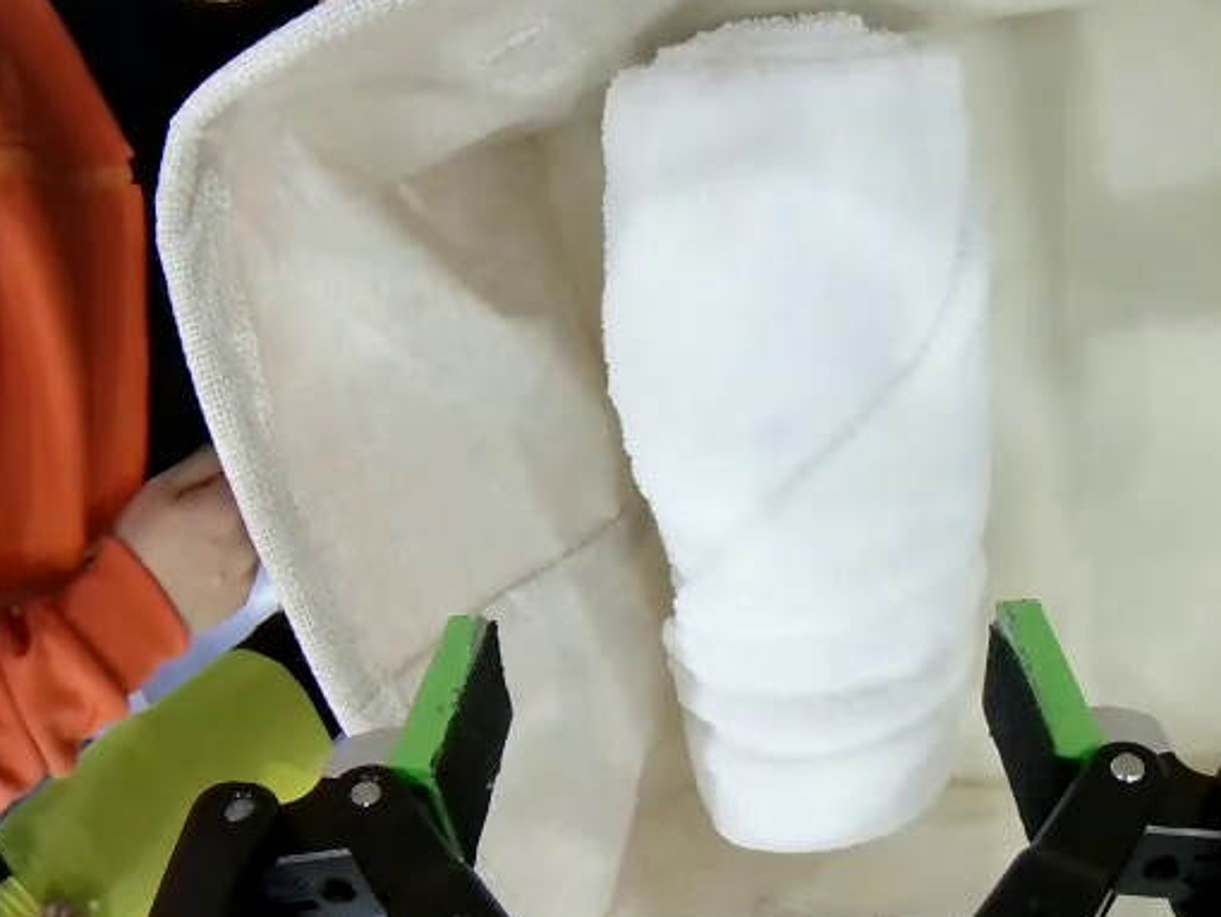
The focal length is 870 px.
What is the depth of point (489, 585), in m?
0.210
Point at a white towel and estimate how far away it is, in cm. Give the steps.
Pixel: (796, 424)
Opposite edges: (623, 432), (987, 432)
Apparent size = 987 − 623 = 364 px
True size ≈ 7.7 cm
Distance = focal length × true size / apparent size = 870 × 7.7 / 364 = 18.4 cm
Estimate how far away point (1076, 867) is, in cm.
7.6
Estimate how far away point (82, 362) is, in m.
0.306
